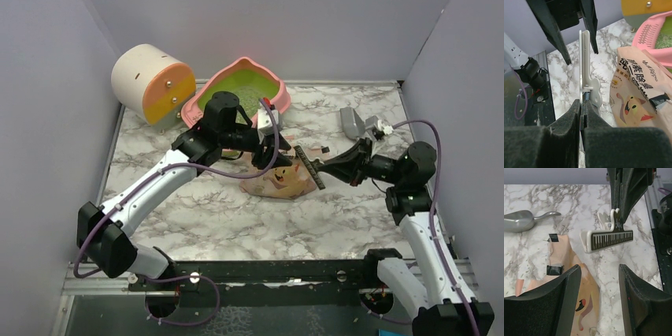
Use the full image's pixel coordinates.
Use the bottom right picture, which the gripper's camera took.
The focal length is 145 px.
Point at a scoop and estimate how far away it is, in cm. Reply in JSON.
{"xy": [517, 222], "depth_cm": 49.7}
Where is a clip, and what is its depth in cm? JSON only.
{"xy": [608, 238], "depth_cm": 16.0}
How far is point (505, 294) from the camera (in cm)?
41.5
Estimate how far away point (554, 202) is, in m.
0.59
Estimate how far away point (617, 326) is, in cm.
38.3
